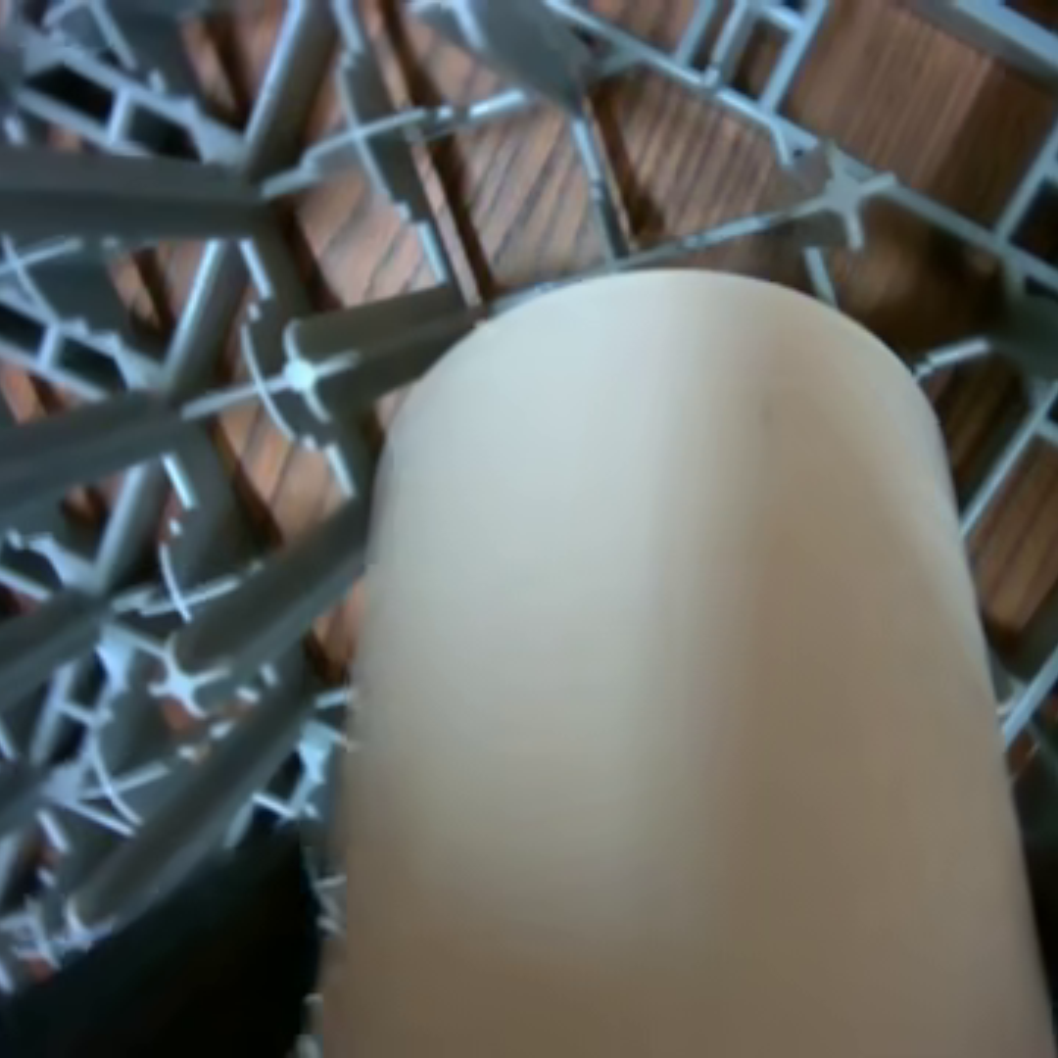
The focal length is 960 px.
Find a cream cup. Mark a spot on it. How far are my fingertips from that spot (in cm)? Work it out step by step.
Where the fingertips would meet: pixel (665, 875), depth ~ 9.5 cm
Cream cup: pixel (677, 648), depth ~ 7.3 cm
Forward = object depth - fingertip depth = 7.3 - 9.5 = -2.2 cm
Right of the fingertips ~ 0.1 cm
Down from the fingertips ~ -2.5 cm
Distance = sqrt(forward**2 + right**2 + down**2) = sqrt((-2.2)**2 + 0.1**2 + (-2.5)**2) = 3.3 cm
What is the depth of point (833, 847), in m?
0.068
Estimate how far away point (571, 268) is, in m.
0.211
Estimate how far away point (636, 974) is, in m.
0.062
